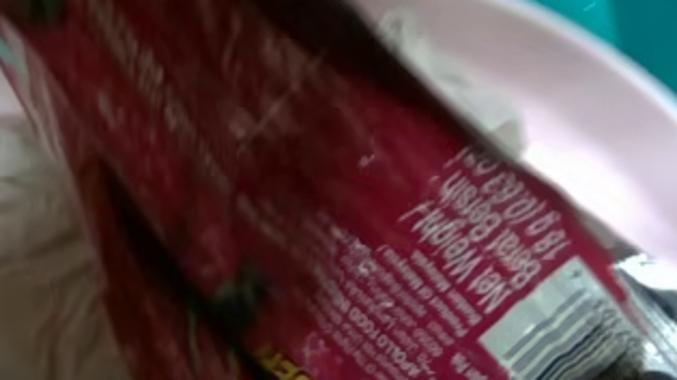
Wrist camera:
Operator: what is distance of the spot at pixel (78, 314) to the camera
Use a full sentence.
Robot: From where the picture was taken, the spot at pixel (78, 314) is about 10.6 centimeters away.
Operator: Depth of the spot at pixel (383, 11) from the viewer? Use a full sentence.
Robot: The range from the camera to the spot at pixel (383, 11) is 9.5 centimeters.
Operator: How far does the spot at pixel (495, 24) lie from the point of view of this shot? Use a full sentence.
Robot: From the lens, the spot at pixel (495, 24) is about 9.5 centimeters away.
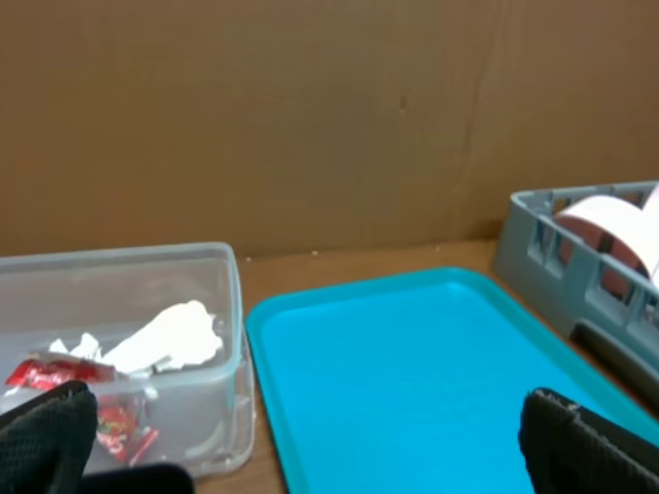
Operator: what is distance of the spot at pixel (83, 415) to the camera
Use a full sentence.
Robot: From where the picture was taken, the spot at pixel (83, 415) is about 8.8 centimeters away.
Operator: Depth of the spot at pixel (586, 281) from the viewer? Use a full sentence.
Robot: The range from the camera to the spot at pixel (586, 281) is 46.9 centimeters.
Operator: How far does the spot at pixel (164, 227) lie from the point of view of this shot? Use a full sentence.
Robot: From the lens, the spot at pixel (164, 227) is about 58.5 centimeters away.
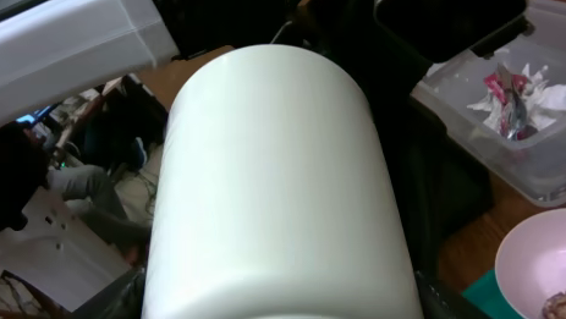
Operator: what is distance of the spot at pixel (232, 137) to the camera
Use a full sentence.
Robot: From where the picture was taken, the spot at pixel (232, 137) is about 9.3 centimeters away.
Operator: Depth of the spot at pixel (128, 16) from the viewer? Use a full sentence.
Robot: The range from the camera to the spot at pixel (128, 16) is 20.9 centimeters.
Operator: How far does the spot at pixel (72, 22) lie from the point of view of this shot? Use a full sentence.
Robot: From the lens, the spot at pixel (72, 22) is about 21.0 centimeters away.
